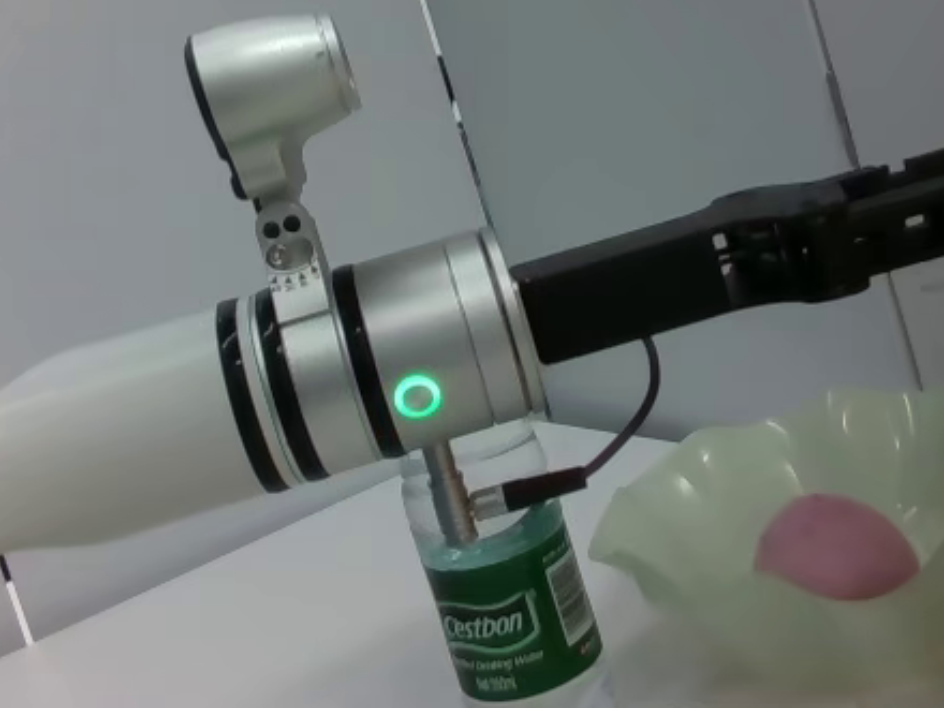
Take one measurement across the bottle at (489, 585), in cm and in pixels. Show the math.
Actual size ≈ 5.6 cm
Opposite edges: (435, 602), (575, 560)
Size in pixels = sqrt((575 - 435)^2 + (602 - 560)^2) = 146 px
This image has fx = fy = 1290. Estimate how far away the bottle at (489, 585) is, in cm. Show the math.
Distance from the camera = focal length * actual size / size in pixels = 1290 * 5.6 / 146 = 49.5 cm
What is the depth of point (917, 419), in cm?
61.8
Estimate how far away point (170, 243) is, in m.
0.888
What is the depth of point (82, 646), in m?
0.794
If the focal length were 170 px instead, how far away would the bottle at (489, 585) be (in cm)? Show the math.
Distance from the camera = focal length * actual size / size in pixels = 170 * 5.6 / 146 = 6.5 cm
